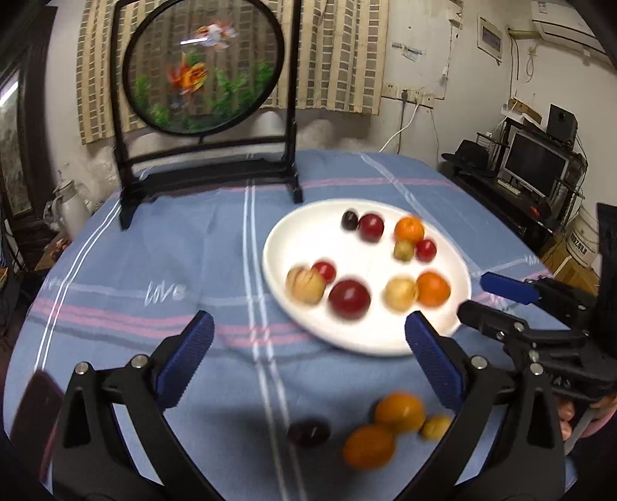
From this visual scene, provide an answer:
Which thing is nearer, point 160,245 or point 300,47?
point 160,245

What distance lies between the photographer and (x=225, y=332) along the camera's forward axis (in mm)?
212

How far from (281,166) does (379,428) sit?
1.449ft

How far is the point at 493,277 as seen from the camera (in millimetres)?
158

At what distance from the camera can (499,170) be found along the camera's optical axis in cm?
112.8

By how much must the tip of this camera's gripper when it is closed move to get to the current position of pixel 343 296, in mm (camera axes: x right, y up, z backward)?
(32, -12, -78)

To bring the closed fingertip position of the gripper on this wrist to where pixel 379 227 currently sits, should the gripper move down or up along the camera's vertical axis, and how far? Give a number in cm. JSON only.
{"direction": "up", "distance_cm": 5.8}

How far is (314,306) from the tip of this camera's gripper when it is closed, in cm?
10.8

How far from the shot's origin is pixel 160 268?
0.870 feet

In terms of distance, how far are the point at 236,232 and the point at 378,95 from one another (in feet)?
2.925

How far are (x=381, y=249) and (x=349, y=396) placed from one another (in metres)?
0.205

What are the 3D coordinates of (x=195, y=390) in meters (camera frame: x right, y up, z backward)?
(-0.098, -0.127, -0.160)

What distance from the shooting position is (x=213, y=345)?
19.2 cm

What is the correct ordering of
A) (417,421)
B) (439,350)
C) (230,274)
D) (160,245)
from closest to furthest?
(439,350) → (417,421) → (230,274) → (160,245)

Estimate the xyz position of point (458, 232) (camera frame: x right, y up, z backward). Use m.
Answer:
(0.267, 0.022, -0.361)

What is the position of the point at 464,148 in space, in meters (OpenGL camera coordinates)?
(0.832, 0.509, -0.985)

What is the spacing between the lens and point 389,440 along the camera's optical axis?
11.4 centimetres

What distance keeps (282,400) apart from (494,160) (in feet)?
5.632

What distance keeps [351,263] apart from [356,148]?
3.220 ft

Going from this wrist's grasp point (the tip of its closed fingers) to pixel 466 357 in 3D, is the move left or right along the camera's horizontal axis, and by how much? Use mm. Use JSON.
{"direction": "right", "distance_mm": 60}

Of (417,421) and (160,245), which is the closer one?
(417,421)

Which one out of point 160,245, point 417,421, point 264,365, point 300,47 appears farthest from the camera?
point 300,47

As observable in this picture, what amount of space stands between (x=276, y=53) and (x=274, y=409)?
1.600 ft

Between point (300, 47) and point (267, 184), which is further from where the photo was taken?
point (300, 47)

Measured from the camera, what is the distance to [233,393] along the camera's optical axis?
164mm

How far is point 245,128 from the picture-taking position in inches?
37.89

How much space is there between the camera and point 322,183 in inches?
18.69
